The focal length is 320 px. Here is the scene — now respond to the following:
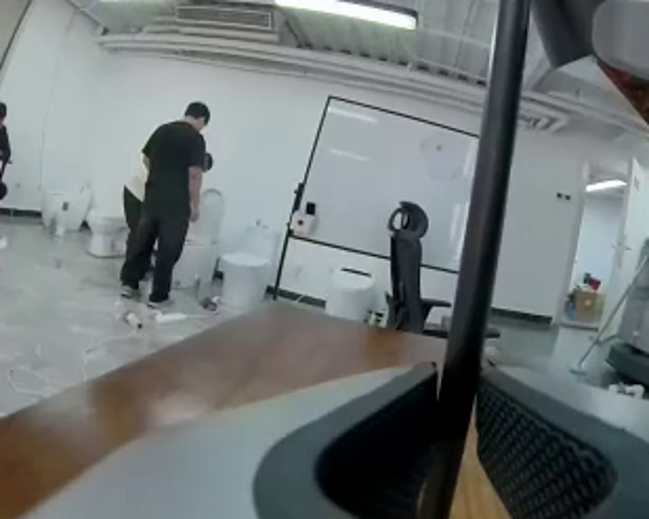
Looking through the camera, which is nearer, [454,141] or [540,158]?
[454,141]

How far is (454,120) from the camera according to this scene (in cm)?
311.9

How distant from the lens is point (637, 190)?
2.088 metres

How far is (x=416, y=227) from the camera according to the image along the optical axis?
1.425 metres

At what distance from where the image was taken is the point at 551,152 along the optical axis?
112.50 inches

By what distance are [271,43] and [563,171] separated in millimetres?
3698

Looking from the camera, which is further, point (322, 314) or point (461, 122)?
point (461, 122)

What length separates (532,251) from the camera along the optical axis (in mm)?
3033

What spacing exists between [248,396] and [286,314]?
0.399 meters

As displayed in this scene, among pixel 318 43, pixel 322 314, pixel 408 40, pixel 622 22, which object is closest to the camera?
pixel 622 22

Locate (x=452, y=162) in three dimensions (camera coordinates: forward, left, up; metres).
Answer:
(1.787, -0.759, 0.599)

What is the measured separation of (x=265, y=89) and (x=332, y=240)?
2.668 metres

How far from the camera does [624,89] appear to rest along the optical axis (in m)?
1.451

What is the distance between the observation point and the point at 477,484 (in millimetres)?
315

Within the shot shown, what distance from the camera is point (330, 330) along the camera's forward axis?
32.25 inches

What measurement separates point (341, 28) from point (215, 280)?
306.2 centimetres

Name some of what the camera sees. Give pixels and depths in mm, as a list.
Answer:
- thin black stem (494, 164): 82 mm

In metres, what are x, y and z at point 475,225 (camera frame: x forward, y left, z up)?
(0.087, -0.044, 0.010)
